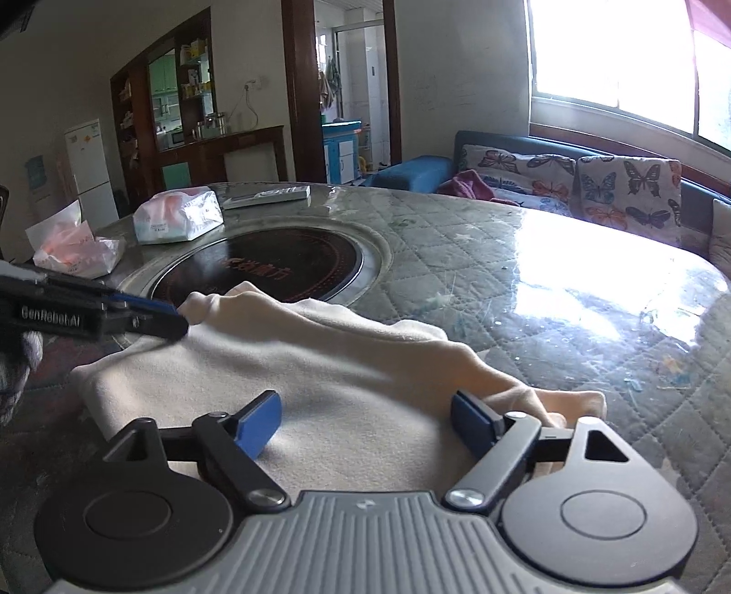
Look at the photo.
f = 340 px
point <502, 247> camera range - 343 millimeters
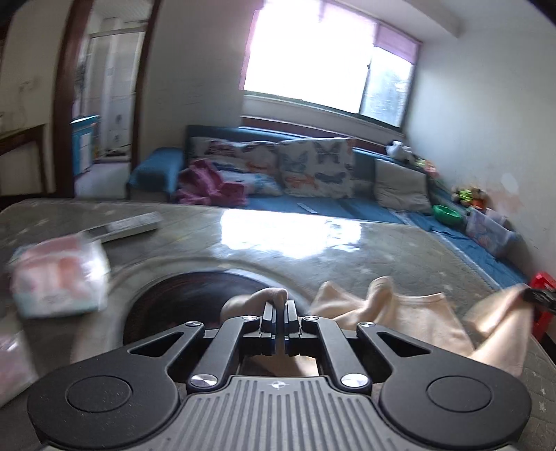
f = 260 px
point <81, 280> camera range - 218 millimeters
